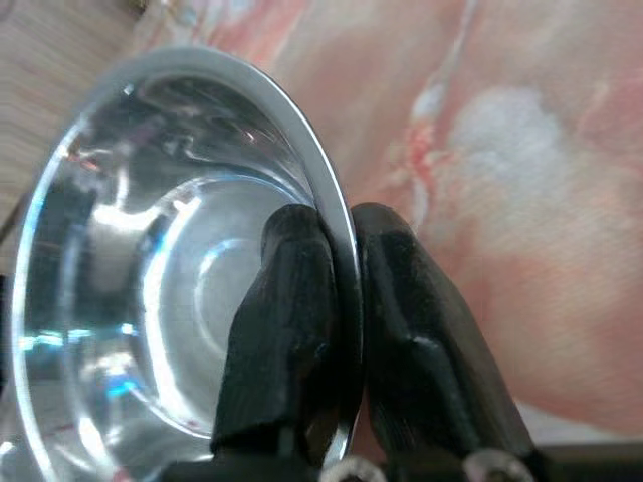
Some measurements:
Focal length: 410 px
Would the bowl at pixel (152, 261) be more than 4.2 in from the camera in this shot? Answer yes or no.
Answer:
Yes.
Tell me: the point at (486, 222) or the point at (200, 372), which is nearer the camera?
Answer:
The point at (486, 222).
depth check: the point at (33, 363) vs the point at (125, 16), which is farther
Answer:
The point at (125, 16).
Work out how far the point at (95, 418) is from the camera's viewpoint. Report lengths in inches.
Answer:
5.8 in.
